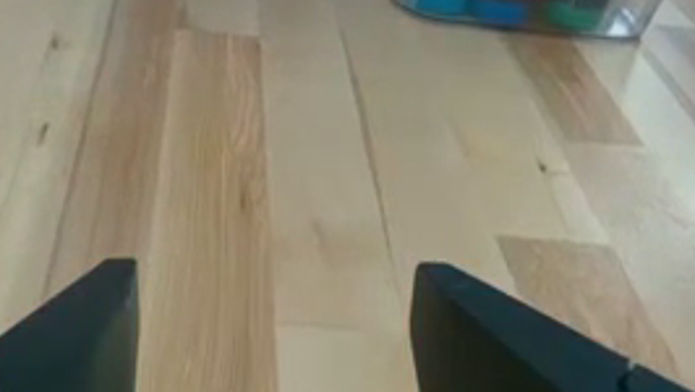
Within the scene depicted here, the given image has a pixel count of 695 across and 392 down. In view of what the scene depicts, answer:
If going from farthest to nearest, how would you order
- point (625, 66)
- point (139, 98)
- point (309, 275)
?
point (625, 66), point (139, 98), point (309, 275)

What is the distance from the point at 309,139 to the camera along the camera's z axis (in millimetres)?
372

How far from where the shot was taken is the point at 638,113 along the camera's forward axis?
443 mm

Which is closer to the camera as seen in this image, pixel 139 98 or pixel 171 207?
pixel 171 207

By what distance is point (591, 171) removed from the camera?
0.393 meters

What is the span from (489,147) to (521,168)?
18 millimetres

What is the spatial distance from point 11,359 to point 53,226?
0.238m

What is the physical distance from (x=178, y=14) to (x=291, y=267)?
20.1cm

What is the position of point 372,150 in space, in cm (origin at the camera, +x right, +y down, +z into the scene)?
(0.9, -2.0, 37.5)

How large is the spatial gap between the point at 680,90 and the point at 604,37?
57 millimetres

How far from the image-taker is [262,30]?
44.9cm

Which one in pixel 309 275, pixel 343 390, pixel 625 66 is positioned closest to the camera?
pixel 343 390

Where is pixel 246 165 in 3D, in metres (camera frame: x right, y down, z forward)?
(-0.042, -0.013, 0.349)

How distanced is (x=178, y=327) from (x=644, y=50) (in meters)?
0.341

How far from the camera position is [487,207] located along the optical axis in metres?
0.357

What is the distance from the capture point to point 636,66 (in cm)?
48.6

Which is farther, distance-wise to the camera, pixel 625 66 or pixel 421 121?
pixel 625 66

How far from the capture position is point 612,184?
388 mm

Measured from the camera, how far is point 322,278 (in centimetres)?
30.5

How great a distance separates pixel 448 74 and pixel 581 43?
99 millimetres

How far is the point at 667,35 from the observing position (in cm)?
52.6

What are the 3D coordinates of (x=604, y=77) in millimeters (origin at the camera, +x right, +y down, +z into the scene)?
(131, -63, 469)

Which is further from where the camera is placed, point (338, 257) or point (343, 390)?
point (338, 257)
